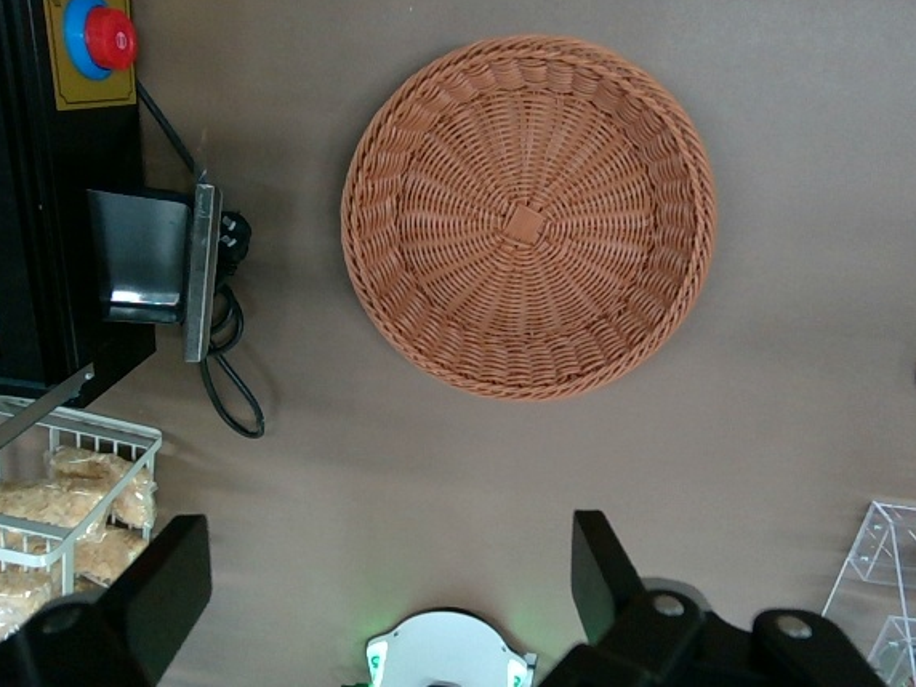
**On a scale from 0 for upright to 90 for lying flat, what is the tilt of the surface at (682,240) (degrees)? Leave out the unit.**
28

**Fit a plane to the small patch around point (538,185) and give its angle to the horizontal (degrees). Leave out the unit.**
3

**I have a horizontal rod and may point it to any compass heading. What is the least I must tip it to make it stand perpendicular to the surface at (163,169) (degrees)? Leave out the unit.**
90

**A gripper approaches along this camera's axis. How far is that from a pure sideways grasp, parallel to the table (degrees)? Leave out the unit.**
65

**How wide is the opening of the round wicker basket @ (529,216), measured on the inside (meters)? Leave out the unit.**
0.273

